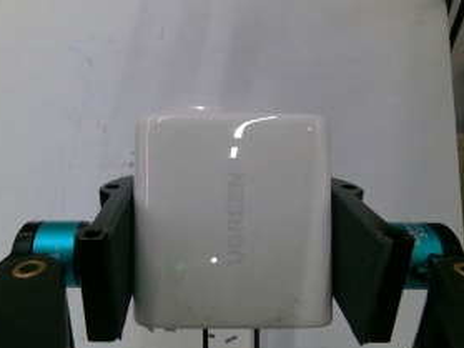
Q1. Do you know how wide the white charger is?
[A] 2.6 centimeters
[B] 4.9 centimeters
A1. [B]

